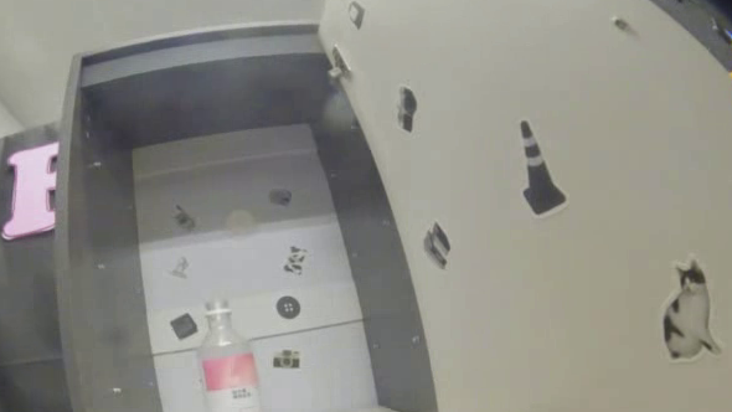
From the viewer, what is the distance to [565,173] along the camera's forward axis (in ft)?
0.729

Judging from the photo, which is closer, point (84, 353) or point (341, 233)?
point (84, 353)

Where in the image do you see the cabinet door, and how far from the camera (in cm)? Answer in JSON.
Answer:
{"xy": [575, 263], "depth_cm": 21.8}

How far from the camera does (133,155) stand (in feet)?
2.409

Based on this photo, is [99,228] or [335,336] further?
[335,336]

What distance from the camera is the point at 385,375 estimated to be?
566 mm

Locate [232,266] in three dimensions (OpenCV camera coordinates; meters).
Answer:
(-0.235, 0.118, 0.666)

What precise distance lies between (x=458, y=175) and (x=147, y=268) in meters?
0.574

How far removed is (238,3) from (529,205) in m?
2.325

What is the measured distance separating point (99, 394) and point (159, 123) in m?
0.558

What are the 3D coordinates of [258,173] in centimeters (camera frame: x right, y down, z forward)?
(-20.9, -7.9, 77.4)

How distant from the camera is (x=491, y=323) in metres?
0.295

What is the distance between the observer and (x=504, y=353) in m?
0.277

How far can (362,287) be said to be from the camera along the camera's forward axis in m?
0.646

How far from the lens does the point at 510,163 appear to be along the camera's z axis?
270 mm

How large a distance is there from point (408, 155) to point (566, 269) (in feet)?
0.713

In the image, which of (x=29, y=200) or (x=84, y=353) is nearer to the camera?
(x=84, y=353)

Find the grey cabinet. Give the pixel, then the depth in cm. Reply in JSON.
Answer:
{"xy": [96, 348], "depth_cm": 32.1}

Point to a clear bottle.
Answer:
(235,390)

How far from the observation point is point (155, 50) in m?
0.512
